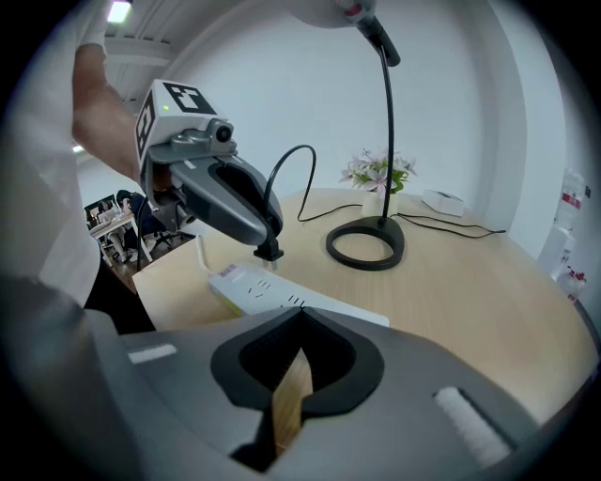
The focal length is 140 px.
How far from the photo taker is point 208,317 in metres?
0.144

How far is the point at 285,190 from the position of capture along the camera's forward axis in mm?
1018

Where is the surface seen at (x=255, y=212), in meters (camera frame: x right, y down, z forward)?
(-0.035, -0.020, 0.104)

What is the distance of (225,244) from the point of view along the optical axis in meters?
0.300

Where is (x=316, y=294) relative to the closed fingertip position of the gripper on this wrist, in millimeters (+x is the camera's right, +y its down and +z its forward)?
(22, 3, 29)

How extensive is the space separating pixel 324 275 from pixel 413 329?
0.132 metres

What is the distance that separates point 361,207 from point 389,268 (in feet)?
1.071

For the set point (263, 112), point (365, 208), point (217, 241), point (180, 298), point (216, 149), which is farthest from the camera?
point (263, 112)

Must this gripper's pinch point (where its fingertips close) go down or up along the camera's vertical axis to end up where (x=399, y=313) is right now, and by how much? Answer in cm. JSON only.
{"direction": "down", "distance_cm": 3.3}

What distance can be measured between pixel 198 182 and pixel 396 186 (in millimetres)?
379

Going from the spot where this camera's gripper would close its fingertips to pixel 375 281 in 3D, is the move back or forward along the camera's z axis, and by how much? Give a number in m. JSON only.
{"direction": "forward", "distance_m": 0.076}

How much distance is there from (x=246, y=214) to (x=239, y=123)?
1.239 meters

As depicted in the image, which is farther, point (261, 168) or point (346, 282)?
point (261, 168)

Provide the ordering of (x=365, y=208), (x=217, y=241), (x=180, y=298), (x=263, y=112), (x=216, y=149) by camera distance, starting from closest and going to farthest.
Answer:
(x=216, y=149) → (x=180, y=298) → (x=217, y=241) → (x=365, y=208) → (x=263, y=112)

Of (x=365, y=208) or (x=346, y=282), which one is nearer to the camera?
(x=346, y=282)

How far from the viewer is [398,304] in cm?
14.4

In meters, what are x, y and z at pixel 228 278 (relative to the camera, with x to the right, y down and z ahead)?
(-0.088, 0.048, 0.158)

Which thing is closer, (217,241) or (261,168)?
(217,241)

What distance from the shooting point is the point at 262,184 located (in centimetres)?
14.1

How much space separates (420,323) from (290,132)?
104.4 cm

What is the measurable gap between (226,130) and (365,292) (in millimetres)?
247

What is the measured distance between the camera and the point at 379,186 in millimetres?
296

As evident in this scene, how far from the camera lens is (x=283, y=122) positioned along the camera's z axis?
76.6 centimetres

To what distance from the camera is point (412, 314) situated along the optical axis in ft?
0.422

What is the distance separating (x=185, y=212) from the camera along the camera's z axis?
126 mm

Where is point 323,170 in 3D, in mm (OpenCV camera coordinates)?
(137, -429, 833)

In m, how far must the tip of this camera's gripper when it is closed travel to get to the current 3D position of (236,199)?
0.093
